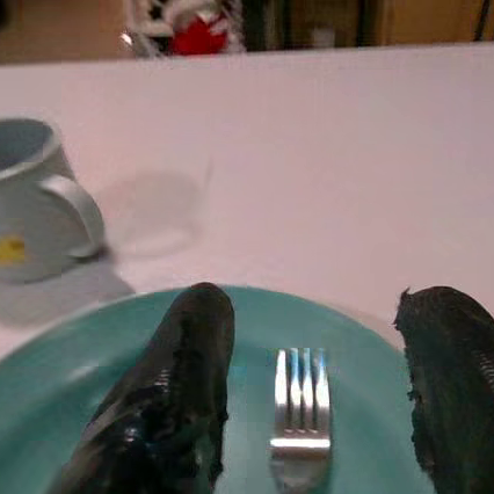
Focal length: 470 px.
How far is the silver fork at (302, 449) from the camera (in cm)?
19.4
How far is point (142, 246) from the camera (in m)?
0.319
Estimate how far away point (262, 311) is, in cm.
23.2
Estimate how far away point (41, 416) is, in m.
0.215
